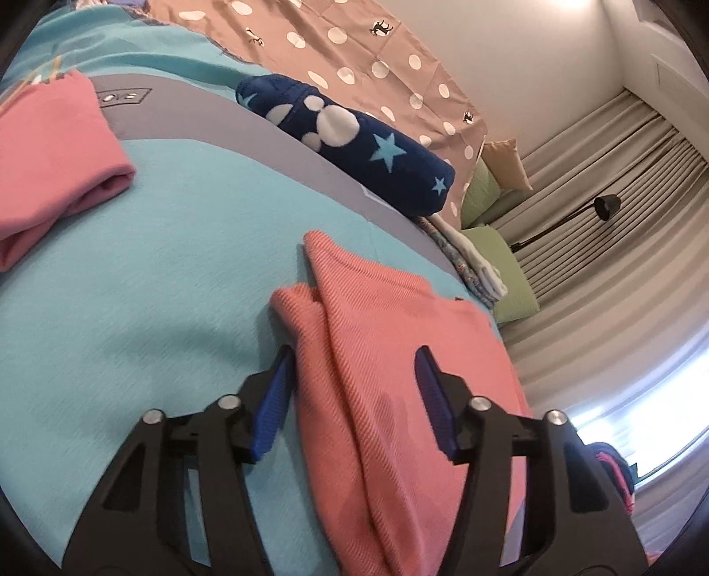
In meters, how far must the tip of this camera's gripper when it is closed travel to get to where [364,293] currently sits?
0.047

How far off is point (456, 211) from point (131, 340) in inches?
49.35

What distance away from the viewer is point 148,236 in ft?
0.321

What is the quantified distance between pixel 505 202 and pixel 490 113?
1.889 feet

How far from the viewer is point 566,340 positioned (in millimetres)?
1079

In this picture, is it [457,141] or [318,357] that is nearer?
[318,357]

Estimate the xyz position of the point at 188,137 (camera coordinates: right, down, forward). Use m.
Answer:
(-0.119, -0.103, 0.149)

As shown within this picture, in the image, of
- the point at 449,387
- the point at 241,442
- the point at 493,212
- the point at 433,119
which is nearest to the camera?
the point at 241,442

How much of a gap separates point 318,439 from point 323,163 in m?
0.268

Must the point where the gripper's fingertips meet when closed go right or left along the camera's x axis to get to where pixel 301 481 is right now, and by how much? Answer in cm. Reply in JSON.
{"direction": "left", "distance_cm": 2.1}

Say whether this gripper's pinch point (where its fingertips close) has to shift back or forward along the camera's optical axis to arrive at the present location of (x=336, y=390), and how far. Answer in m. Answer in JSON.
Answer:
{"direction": "back", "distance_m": 0.024}

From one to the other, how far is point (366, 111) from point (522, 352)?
1352 mm

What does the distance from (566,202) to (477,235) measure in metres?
0.645

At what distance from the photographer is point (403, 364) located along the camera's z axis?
0.158 meters

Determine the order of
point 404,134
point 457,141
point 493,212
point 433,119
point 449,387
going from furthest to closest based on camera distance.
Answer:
point 493,212
point 457,141
point 433,119
point 404,134
point 449,387

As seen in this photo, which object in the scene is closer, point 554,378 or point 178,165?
point 178,165

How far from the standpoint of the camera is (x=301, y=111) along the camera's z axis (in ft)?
1.009

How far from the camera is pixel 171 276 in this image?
0.097m

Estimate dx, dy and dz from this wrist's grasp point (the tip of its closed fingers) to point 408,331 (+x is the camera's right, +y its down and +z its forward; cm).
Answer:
(3.7, 0.1, 5.5)

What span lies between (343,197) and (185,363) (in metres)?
0.208

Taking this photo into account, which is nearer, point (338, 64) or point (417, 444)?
point (417, 444)

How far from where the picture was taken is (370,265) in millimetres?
193

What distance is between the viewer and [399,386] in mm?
142

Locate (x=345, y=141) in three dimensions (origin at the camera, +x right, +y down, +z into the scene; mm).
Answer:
(-12, -185, 331)

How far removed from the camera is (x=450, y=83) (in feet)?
3.020

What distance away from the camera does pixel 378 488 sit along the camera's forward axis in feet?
0.277

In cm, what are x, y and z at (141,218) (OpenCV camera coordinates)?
(-10.4, -3.0, 10.0)
